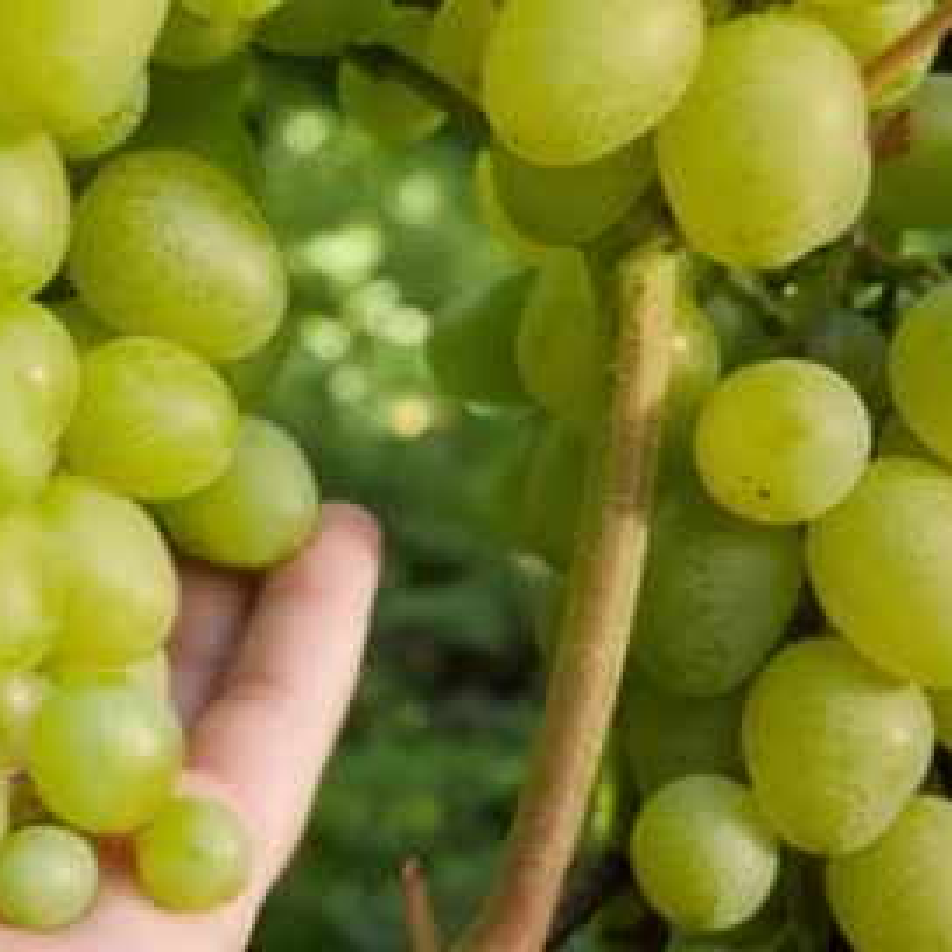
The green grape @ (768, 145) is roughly 2.1 cm across.
